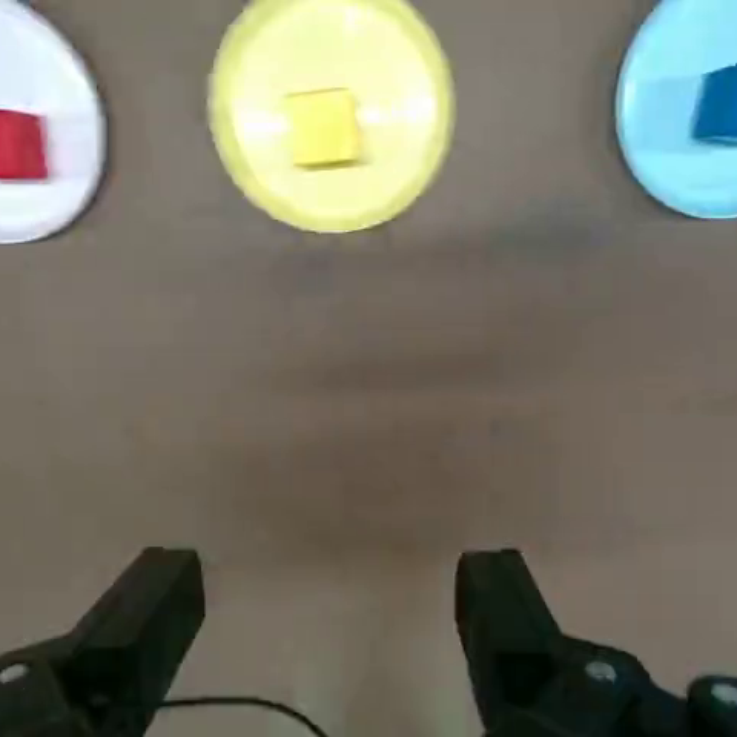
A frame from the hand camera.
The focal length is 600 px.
### Considering the gripper fingers open to 30 mm, is the yellow cube at (x=323, y=126) narrow enough to fit between them?
no

### To bring the yellow cube at (x=323, y=126) to the blue plate at (x=662, y=154), is the motion to the right or to the left in the image?
right

### Seen from the wrist camera, is moving the yellow plate at (x=246, y=129) toward the blue plate at (x=662, y=154) a move to the right or to the left?
right

